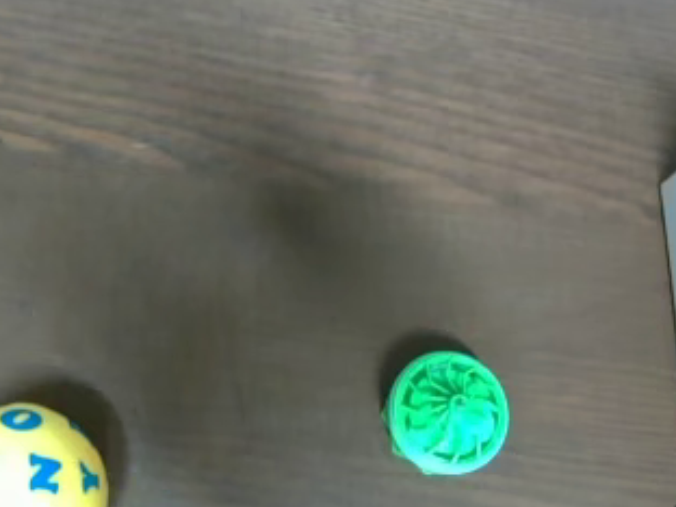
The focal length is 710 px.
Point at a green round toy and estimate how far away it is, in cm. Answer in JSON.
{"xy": [447, 399], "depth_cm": 29.7}
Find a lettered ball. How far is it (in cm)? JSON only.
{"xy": [14, 462], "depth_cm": 23.5}
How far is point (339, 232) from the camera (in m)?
0.348
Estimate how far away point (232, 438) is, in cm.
30.8
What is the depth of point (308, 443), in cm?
31.1
